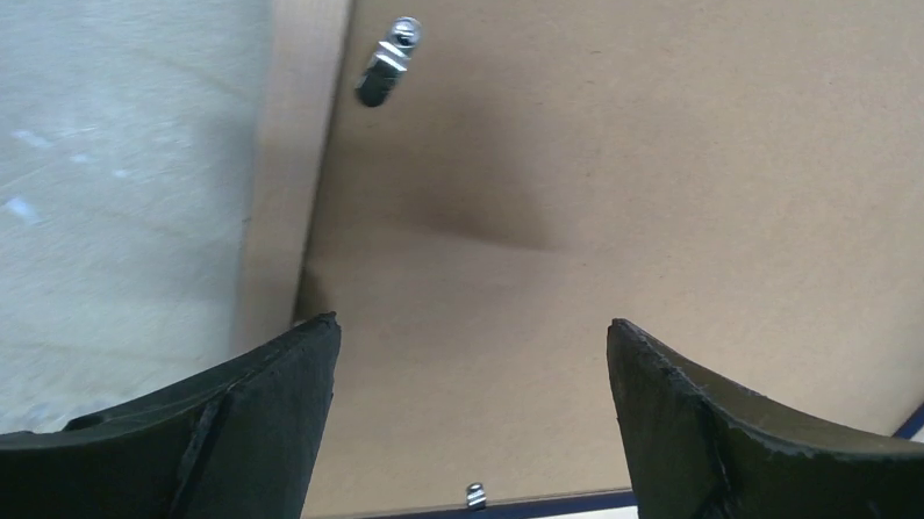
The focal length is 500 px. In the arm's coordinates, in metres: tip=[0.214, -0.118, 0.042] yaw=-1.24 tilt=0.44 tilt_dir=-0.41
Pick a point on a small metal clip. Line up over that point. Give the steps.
Small metal clip: pixel (392, 57)
Where the gripper would land: (451, 276)
Offset right in the picture: about -0.014 m
Offset up in the picture: about 0.073 m
Picture right, in the arm's axes = (cos(yaw), sin(yaw)) = (cos(-1.24), sin(-1.24)) = (0.325, -0.946)
Picture up, in the arm's axes = (-sin(yaw), cos(yaw)) = (0.946, 0.325)
Move = offset right * picture right + offset up * picture up = -0.014 * (0.325, -0.946) + 0.073 * (0.946, 0.325) = (0.065, 0.037) m
Target = tip + move = (0.214, -0.118) + (0.065, 0.037) = (0.279, -0.081) m
Distance to move = sqrt(0.065^2 + 0.037^2) = 0.075 m
Lined up before the move (within 0.02 m)? 0.075 >= 0.02, so no
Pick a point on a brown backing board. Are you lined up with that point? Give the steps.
Brown backing board: pixel (668, 148)
Where the gripper would land: (451, 276)
Offset right in the picture: about 0.078 m
Offset up in the picture: about 0.039 m
Picture right, in the arm's axes = (cos(yaw), sin(yaw)) = (cos(-1.24), sin(-1.24)) = (0.325, -0.946)
Picture up, in the arm's axes = (-sin(yaw), cos(yaw)) = (0.946, 0.325)
Move = offset right * picture right + offset up * picture up = 0.078 * (0.325, -0.946) + 0.039 * (0.946, 0.325) = (0.062, -0.061) m
Target = tip + move = (0.214, -0.118) + (0.062, -0.061) = (0.276, -0.179) m
Distance to move = sqrt(0.062^2 + (-0.061)^2) = 0.087 m
Lined up (within 0.02 m)? 0.087 >= 0.02, so no
